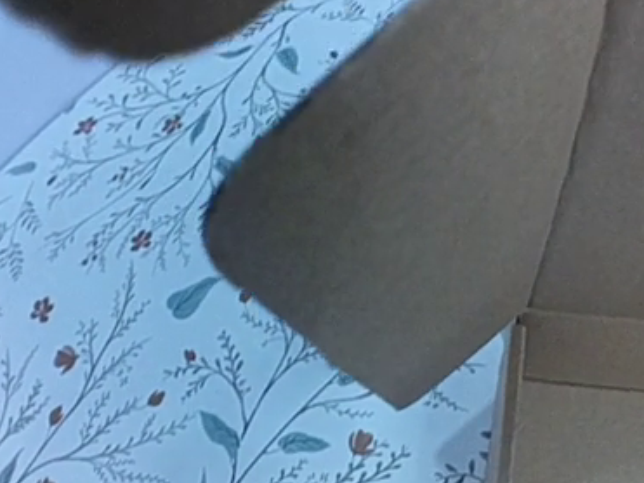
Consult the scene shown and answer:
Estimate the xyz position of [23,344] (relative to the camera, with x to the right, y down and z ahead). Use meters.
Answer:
(-0.176, 0.061, 0.315)

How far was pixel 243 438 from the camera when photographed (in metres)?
0.261

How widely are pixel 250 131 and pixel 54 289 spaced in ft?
0.506

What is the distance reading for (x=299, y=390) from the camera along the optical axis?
26.9cm

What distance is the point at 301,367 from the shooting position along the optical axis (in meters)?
0.274

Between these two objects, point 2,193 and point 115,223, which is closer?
point 115,223

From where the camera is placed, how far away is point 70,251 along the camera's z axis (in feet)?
1.127

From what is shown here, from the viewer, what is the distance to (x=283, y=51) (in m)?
0.399

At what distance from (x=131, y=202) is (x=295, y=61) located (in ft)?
0.474

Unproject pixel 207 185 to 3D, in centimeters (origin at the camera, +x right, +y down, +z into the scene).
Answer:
(-6.8, -3.3, 34.7)

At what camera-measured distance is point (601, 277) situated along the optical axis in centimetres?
18.0

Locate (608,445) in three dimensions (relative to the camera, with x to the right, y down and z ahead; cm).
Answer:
(12.1, 8.9, 22.3)

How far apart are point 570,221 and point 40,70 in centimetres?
38.2

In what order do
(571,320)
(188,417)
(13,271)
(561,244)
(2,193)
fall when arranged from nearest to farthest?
(561,244), (571,320), (188,417), (13,271), (2,193)

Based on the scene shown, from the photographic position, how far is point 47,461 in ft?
0.897

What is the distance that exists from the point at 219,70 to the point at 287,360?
223 millimetres

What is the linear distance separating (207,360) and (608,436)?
0.627 feet

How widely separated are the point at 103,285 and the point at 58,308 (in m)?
0.032

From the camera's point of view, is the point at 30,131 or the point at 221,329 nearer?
the point at 221,329

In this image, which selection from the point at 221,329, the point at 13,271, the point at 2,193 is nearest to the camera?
the point at 221,329

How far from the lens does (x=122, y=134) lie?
1.275 ft

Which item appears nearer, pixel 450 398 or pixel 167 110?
pixel 450 398

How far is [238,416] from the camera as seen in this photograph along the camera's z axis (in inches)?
10.53
